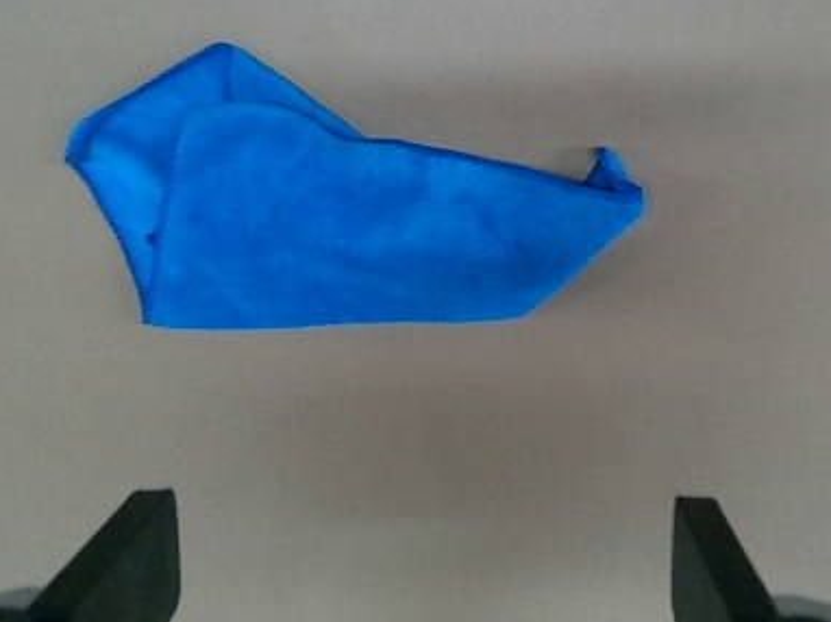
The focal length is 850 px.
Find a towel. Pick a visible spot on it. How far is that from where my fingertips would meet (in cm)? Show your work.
Where the fingertips would meet: at (432, 514), depth: about 16.4 cm
Towel: at (253, 209), depth: about 45.0 cm
Ahead = object depth - fingertip depth = 45.0 - 16.4 = 28.6 cm
Right of the fingertips: about -11.5 cm
Down from the fingertips: about -5.9 cm
Distance = sqrt(ahead^2 + right^2 + down^2) = sqrt(28.6^2 + (-11.5)^2 + (-5.9)^2) = 31.4 cm
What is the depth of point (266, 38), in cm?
44.4
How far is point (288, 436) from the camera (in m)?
0.511
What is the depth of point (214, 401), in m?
0.505
